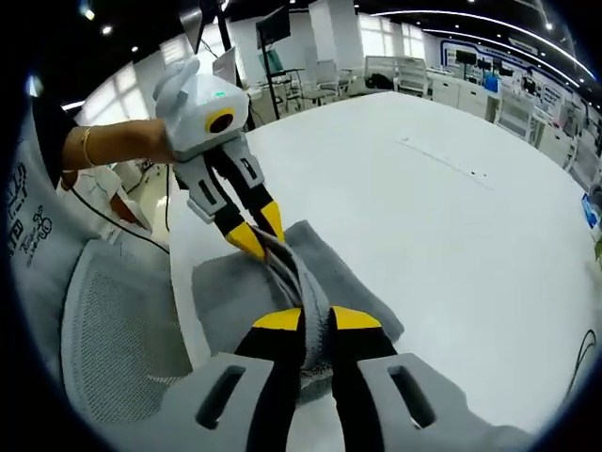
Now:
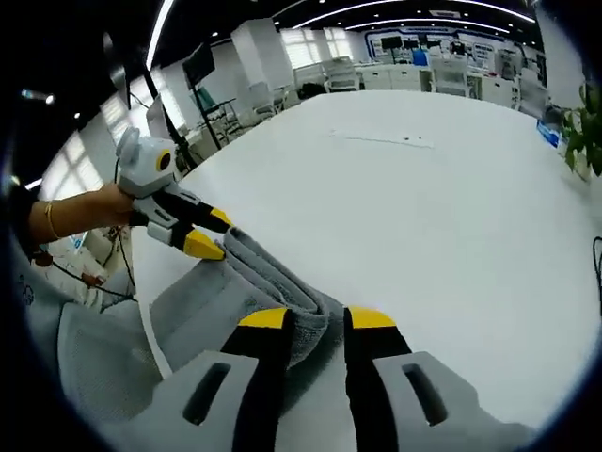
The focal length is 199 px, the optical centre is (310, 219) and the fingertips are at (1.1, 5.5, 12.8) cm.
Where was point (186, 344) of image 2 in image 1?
[221, 328]
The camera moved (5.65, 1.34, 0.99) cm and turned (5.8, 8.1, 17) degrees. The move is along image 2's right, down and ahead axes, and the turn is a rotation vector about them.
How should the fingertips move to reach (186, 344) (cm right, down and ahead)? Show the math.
In image 1: (221, 328)
Lens distortion: too large to triangulate
Depth by eye: about 14.9 cm
Right of the camera: about -13.2 cm
Down from the camera: about 13.2 cm
From the fingertips = (right, down, depth) - fingertips = (-13.2, 13.2, 14.9) - (1.1, 5.5, 12.8) = (-14.3, 7.7, 2.1) cm
Between the fingers? no
